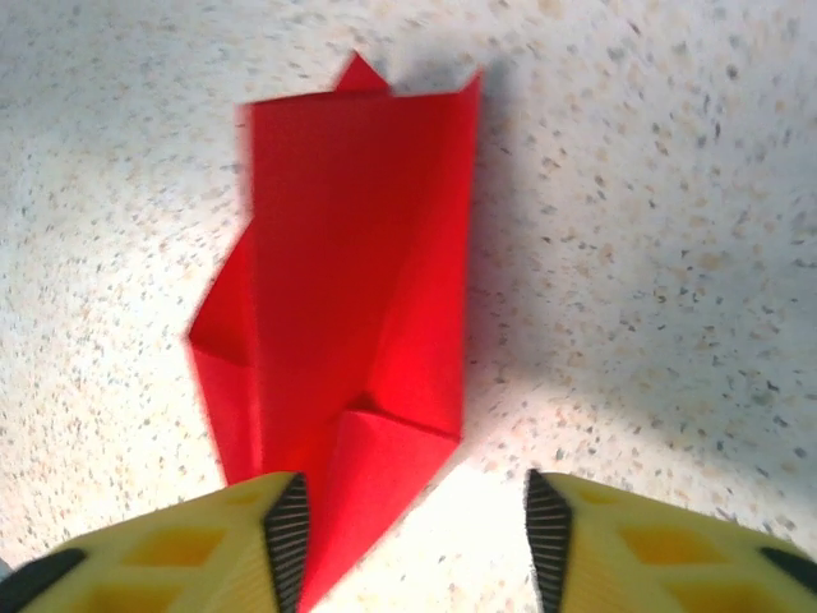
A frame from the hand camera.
(1) I'm the arm. In my wrist camera, how far is the paper plane at pixel column 345, row 294 above or below where I'm pointing?
Solution: 1.6 centimeters up.
